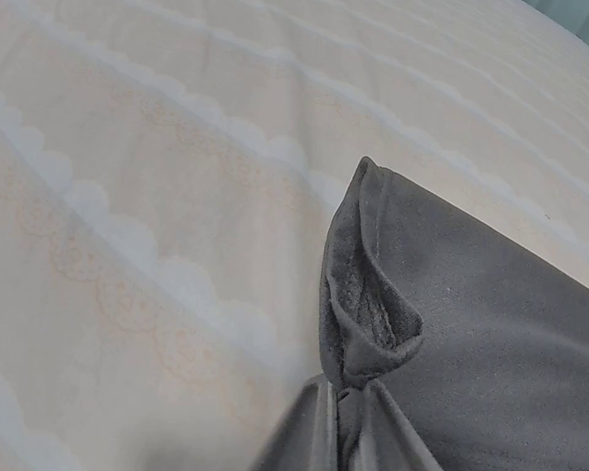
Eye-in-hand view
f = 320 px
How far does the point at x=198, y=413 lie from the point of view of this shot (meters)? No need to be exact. 0.09 meters
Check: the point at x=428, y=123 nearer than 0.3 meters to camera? yes
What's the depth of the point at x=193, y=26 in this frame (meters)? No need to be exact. 0.22 meters
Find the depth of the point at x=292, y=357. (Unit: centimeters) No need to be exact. 11 centimeters
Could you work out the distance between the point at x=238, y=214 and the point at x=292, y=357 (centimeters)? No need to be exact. 6 centimeters
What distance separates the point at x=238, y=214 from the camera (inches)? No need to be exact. 5 inches
